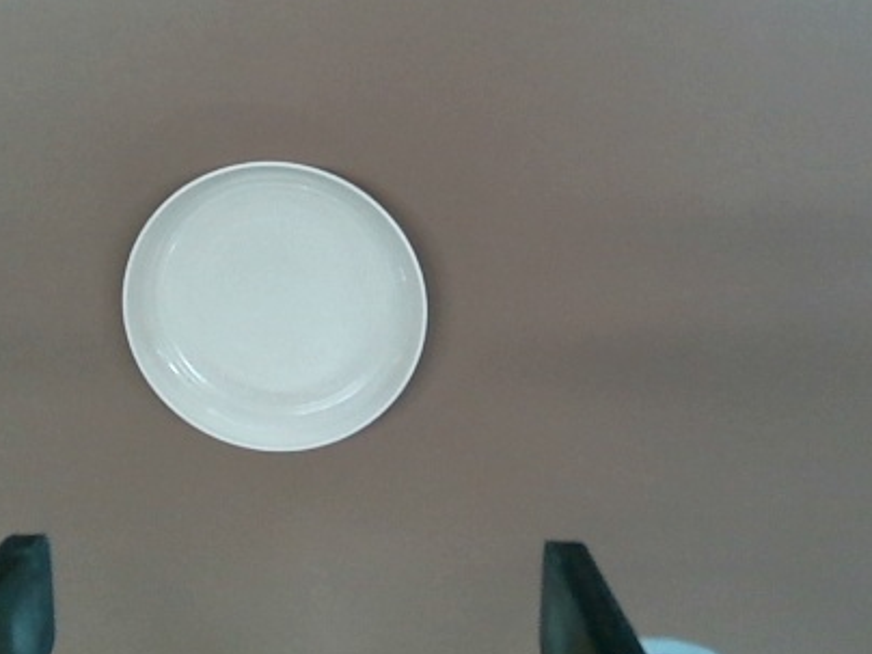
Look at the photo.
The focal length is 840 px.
how wide the beige plate seen at (277, 307) is in inches?
=> 7.9
